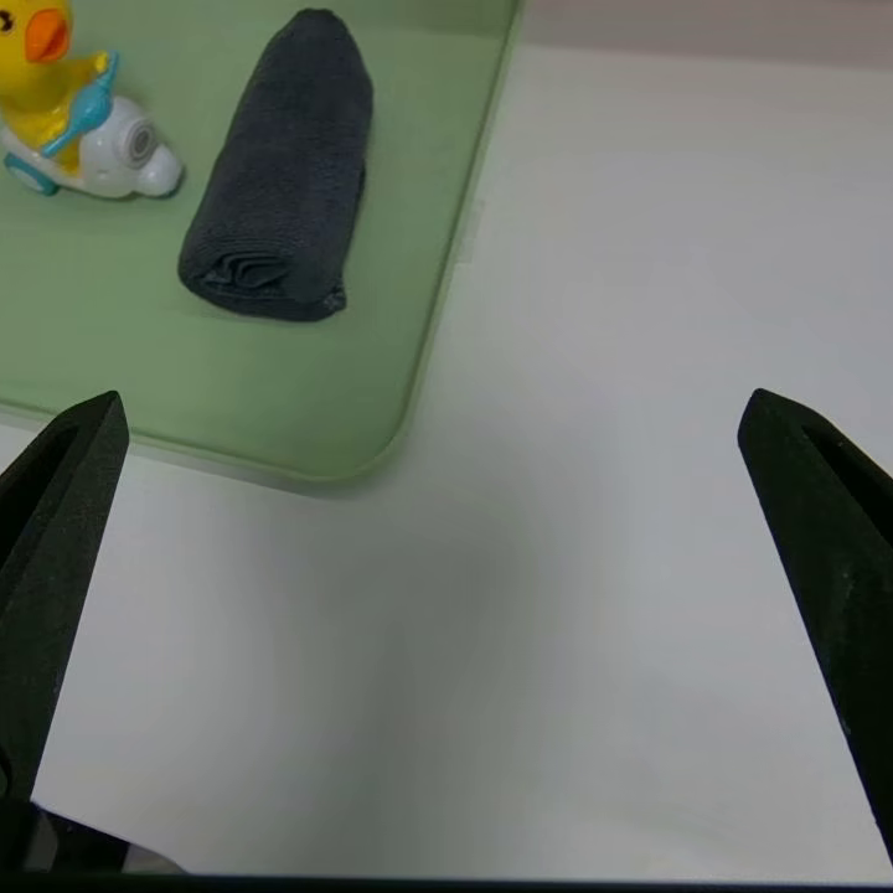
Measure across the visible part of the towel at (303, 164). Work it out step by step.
Physical size ~ 5.5 cm
Edge pixels: (221, 153), (364, 173)
Size in the image = sqrt((364 - 221)**2 + (173 - 153)**2) = 144 px
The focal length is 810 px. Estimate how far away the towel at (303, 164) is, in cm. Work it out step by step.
Depth = focal length * physical size / size in the image = 810 * 5.5 / 144 = 30.9 cm
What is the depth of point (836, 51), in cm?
32.2
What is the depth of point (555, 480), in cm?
29.7
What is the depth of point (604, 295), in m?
0.313
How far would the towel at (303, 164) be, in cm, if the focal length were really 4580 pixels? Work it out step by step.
Depth = focal length * physical size / size in the image = 4580 * 5.5 / 144 = 174.9 cm
